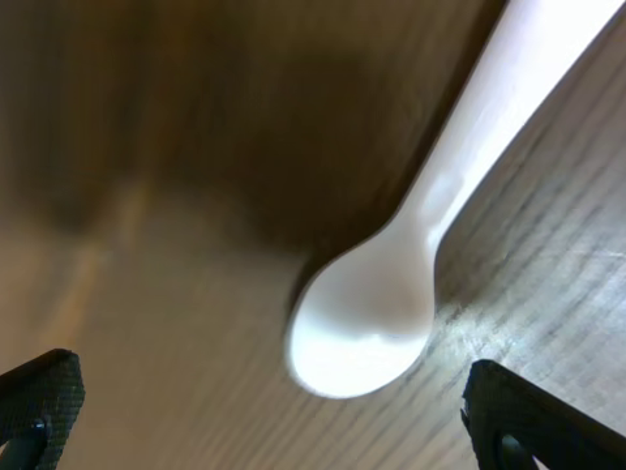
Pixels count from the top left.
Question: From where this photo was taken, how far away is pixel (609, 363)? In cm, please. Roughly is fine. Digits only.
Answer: 12

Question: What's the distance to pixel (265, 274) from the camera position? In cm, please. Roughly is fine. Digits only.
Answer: 12

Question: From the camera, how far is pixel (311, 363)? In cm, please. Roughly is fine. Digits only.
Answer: 12

